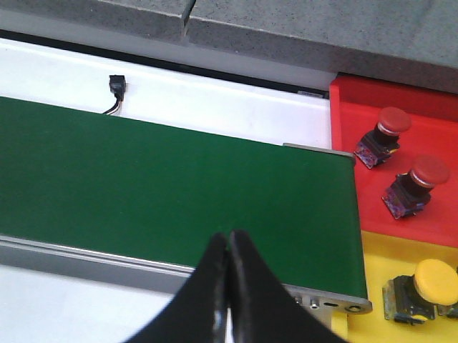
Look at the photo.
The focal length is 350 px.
<question>After turning this image 90 degrees to the right, is the yellow button at <434, 278> in the top or bottom half?
1: top 2: bottom</question>
<answer>2</answer>
<question>Where would the red button at <393, 118> land, bottom or top, once the image is given a quarter-turn counterclockwise?
1: bottom 2: top</question>
<answer>2</answer>
<question>For a loop over y counting up from 0 in top-left-origin pixel coordinates, which is reached first, the yellow button at <434, 278> or the red button at <393, 118>?
1: the red button 2: the yellow button</question>
<answer>1</answer>
<question>Does the yellow button at <434, 278> lie within pixel columns 0 to width / 2?
1: yes 2: no</question>
<answer>2</answer>
